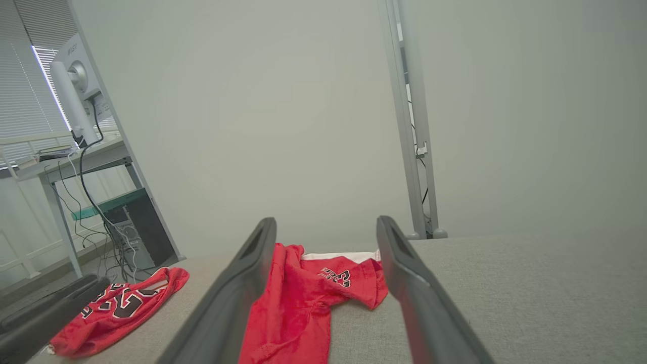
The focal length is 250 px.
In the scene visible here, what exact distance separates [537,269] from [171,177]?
1.007 m

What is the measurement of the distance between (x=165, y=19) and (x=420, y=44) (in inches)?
27.56

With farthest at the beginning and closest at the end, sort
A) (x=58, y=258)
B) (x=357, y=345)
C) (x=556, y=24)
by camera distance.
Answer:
(x=58, y=258), (x=556, y=24), (x=357, y=345)

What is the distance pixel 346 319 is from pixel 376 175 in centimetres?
45.1

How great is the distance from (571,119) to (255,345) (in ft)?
2.382

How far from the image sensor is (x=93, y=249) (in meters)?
1.883

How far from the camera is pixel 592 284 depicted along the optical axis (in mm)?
247

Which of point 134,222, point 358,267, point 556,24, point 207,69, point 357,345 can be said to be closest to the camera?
point 357,345

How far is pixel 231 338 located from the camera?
0.064 metres

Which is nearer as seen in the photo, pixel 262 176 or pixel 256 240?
pixel 256 240

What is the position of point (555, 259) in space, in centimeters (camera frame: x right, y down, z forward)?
(29.0, 9.8, 29.9)

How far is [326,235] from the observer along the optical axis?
787 mm

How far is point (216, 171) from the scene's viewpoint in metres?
0.831

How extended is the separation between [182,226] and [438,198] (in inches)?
35.68

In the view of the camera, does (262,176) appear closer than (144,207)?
Yes

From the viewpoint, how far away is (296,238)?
2.689ft

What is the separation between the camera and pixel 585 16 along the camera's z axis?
458 millimetres

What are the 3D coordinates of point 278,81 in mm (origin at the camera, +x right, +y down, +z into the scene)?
(-118, -270, 678)

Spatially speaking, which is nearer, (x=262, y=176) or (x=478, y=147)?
(x=478, y=147)

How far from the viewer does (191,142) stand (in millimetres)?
818

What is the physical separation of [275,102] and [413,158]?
1.337 feet

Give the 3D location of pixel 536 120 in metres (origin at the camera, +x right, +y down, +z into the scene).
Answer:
(0.475, -0.133, 0.537)

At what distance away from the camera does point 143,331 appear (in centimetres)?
37.6
